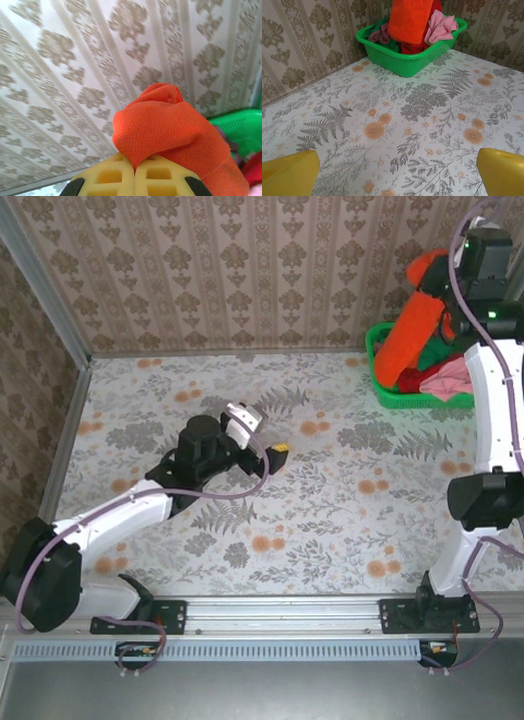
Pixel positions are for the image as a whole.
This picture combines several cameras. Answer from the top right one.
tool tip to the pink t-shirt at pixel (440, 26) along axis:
42.3 centimetres
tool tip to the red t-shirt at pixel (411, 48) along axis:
43.9 centimetres
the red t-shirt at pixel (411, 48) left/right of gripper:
Right
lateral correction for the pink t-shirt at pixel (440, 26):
Right
